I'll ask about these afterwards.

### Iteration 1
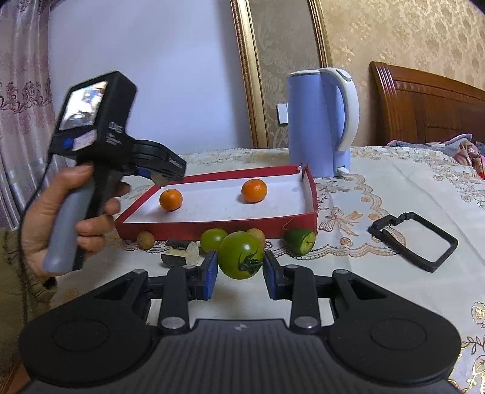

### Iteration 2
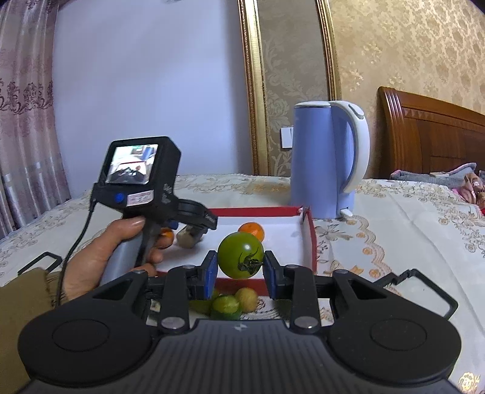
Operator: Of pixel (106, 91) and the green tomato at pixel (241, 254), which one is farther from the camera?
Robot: pixel (106, 91)
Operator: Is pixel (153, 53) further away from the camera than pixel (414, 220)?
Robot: yes
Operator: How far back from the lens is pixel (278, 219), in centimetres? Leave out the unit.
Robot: 42.4
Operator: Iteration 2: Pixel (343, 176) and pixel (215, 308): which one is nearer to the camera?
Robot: pixel (215, 308)
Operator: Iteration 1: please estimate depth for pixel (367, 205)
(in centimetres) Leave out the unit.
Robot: 32.6
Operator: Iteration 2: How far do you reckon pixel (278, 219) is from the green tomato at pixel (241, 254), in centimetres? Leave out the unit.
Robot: 30.1
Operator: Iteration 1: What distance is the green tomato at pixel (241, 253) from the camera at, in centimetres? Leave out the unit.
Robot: 13.1
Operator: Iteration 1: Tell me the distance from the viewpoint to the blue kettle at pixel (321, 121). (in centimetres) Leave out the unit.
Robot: 42.1
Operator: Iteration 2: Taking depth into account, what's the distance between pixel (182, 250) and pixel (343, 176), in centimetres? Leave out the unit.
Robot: 32.7
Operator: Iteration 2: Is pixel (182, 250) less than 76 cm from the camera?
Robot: yes
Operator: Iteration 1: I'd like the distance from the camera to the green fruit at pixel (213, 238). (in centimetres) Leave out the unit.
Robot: 27.0
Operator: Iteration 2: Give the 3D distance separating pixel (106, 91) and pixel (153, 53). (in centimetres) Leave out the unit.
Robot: 34.1
